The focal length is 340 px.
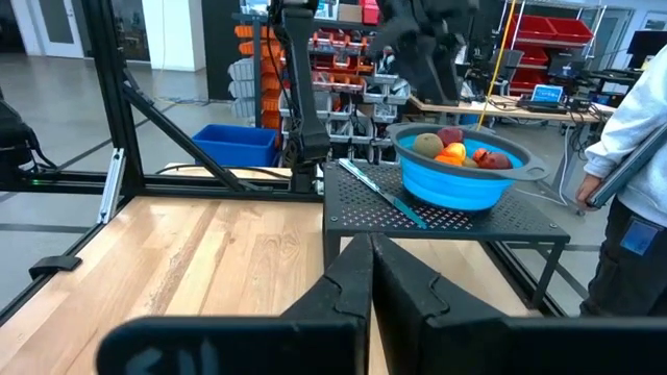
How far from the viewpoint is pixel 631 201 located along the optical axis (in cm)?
95.3

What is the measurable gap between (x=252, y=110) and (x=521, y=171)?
8.583 ft

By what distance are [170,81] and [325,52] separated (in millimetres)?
3498

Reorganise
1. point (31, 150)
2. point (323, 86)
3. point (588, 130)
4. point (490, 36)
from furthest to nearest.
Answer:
point (490, 36)
point (588, 130)
point (323, 86)
point (31, 150)

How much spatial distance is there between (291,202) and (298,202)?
0.053ft

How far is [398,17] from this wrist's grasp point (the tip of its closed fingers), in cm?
40.2

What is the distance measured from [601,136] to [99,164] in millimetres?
3250

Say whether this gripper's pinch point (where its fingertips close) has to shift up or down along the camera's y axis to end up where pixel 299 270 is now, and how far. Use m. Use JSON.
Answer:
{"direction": "down", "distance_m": 0.112}

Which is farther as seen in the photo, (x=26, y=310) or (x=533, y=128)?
(x=533, y=128)

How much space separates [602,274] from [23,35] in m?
6.89

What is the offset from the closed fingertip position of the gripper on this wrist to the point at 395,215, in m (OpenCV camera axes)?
(0.071, 0.015, 0.348)

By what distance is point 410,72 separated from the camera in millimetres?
415

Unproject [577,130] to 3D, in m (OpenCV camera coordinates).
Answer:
(1.857, -0.457, 2.558)

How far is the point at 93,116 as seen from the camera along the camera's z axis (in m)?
3.65

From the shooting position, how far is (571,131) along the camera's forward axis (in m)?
2.61

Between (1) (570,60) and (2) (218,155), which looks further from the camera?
(1) (570,60)

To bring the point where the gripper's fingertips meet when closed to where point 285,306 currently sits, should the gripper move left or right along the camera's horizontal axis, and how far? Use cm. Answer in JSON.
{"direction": "left", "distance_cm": 8.1}

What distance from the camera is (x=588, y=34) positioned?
14.669 ft

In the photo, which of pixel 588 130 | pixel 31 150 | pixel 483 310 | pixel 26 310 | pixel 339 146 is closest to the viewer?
pixel 483 310

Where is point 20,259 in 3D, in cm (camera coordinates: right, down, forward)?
(-166.5, 36.7, 176.8)

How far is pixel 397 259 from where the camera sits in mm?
84

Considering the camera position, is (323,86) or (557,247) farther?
(323,86)

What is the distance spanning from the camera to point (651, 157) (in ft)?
2.94

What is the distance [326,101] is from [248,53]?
875mm

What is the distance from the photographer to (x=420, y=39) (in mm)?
385

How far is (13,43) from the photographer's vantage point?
481.0 centimetres

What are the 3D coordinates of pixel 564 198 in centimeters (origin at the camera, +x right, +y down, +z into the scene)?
(189.5, 6.7, 276.9)
